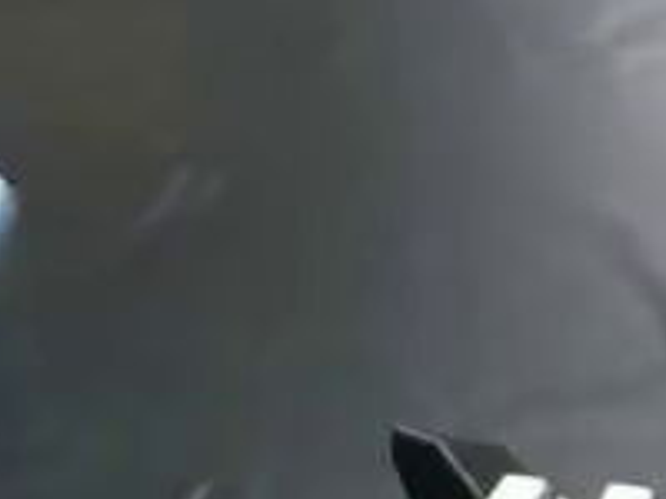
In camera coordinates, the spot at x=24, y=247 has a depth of 444mm.
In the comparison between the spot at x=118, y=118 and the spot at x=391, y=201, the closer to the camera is the spot at x=391, y=201.
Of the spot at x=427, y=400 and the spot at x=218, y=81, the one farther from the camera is the spot at x=218, y=81.
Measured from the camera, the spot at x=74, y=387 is 373mm away.
